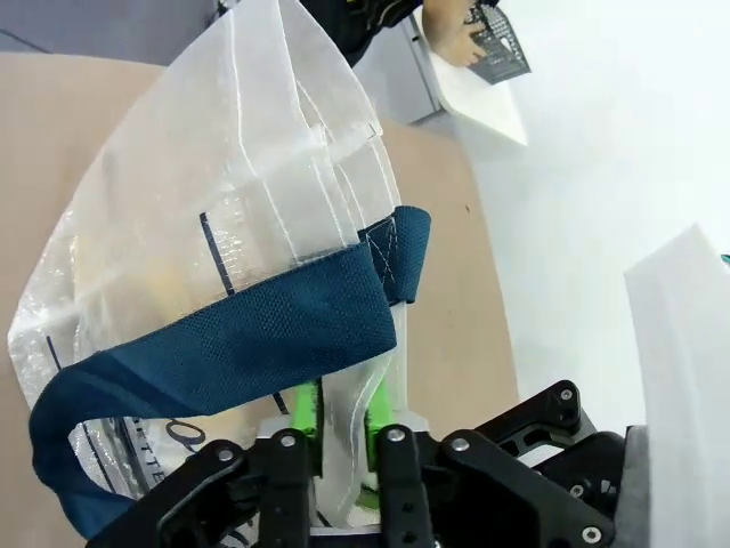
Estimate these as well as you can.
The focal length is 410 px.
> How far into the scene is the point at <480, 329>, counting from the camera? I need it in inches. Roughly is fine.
Somewhere near 27 inches.
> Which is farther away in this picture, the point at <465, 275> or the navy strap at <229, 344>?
The point at <465, 275> is more distant.
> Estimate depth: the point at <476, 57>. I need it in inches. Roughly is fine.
About 33 inches.
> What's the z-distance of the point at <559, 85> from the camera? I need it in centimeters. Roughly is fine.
Depth: 100 centimeters.
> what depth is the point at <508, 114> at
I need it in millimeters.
Looks like 1005 millimeters.
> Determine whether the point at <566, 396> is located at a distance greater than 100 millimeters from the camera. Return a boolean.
true
